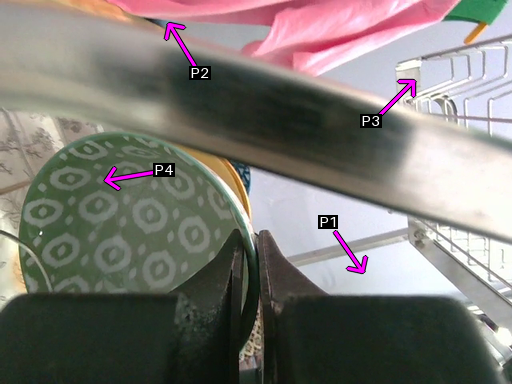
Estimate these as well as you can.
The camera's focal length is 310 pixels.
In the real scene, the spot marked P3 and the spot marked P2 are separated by 35cm, point to point.
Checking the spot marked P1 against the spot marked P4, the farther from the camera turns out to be the spot marked P1.
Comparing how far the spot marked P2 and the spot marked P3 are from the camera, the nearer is the spot marked P3.
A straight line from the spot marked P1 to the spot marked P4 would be 77cm long.
